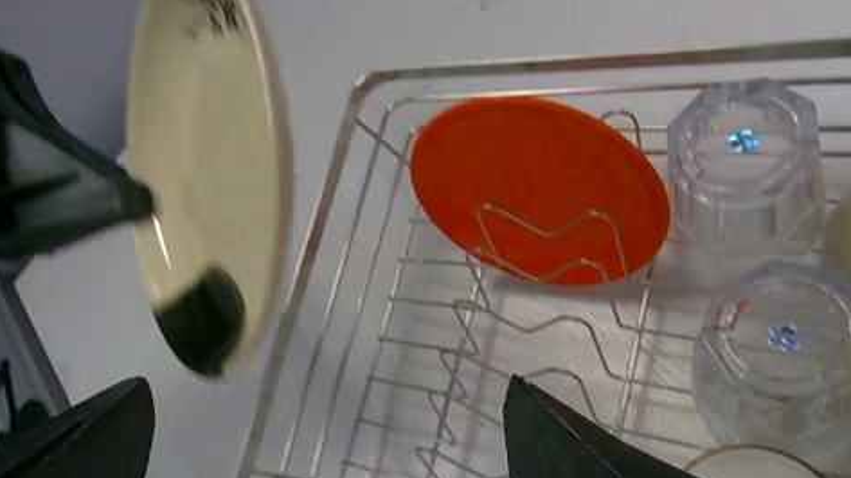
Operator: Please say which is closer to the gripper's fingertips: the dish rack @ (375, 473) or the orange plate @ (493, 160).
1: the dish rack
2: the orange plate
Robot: 2
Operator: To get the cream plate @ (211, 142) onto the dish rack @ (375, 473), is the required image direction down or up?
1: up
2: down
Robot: 2
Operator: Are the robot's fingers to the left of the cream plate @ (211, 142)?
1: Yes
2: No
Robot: 2
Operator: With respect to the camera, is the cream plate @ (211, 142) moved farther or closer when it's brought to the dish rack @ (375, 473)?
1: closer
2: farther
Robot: 2
